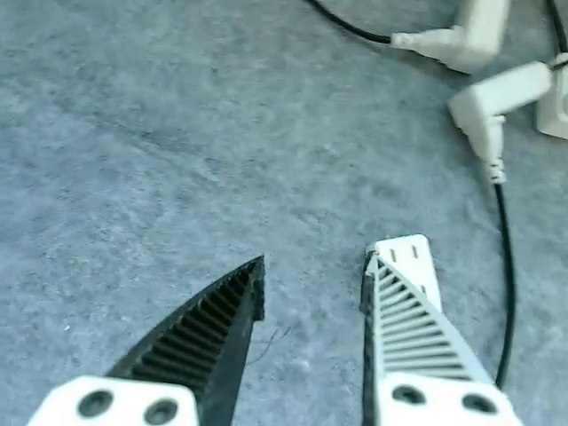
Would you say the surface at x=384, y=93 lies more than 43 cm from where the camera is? no
